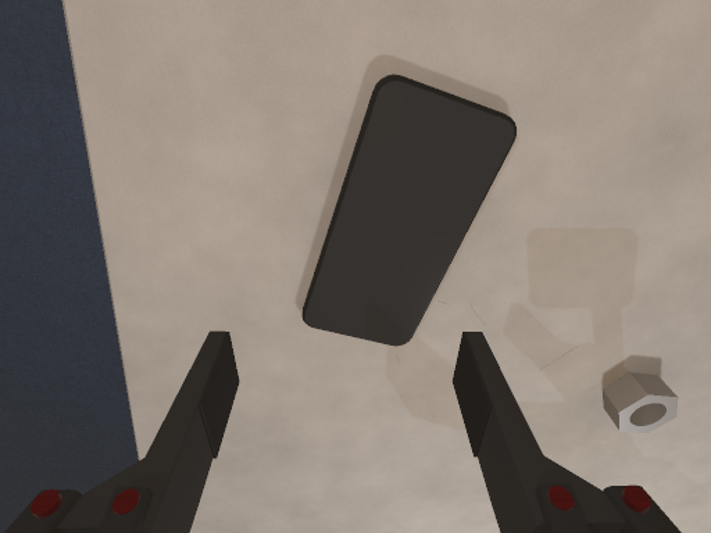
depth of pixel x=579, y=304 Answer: Roughly 24.8 cm.
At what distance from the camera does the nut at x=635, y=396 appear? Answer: Roughly 26.9 cm.
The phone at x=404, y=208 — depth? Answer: Roughly 20.1 cm.
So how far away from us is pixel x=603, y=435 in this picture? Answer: Roughly 31.8 cm.
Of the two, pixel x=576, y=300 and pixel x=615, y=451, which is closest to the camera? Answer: Pixel x=576, y=300.
